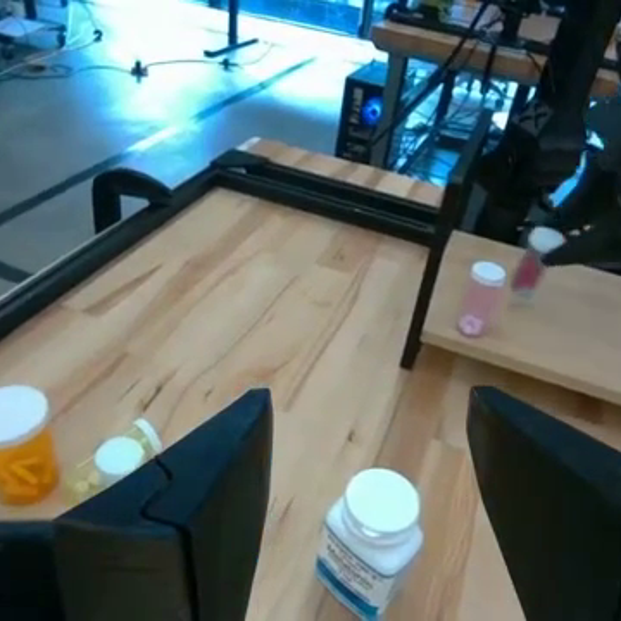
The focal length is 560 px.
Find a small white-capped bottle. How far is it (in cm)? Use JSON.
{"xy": [373, 535], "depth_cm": 27.9}
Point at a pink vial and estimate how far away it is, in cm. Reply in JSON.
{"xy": [489, 275], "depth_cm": 43.9}
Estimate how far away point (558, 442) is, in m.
0.08
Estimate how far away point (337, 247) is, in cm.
65.0
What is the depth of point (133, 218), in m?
0.62
